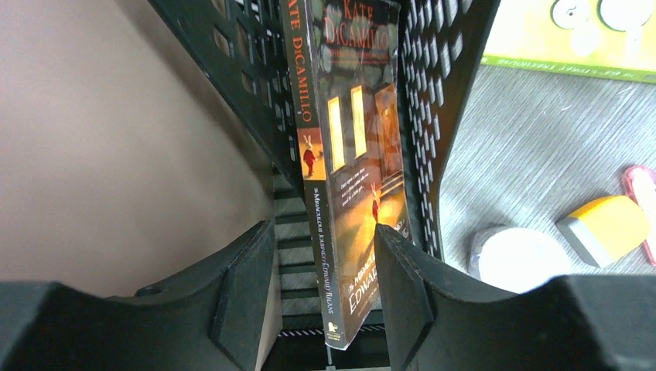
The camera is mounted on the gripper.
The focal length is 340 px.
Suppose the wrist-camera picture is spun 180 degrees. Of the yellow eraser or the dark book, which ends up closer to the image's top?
The yellow eraser
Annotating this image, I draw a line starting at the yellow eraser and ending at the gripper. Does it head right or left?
Left
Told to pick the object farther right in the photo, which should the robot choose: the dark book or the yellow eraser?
The yellow eraser
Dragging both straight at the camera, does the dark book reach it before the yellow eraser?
Yes
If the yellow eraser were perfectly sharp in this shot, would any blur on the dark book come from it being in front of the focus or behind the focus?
In front of the focus
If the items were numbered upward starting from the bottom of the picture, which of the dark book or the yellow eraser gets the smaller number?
The yellow eraser
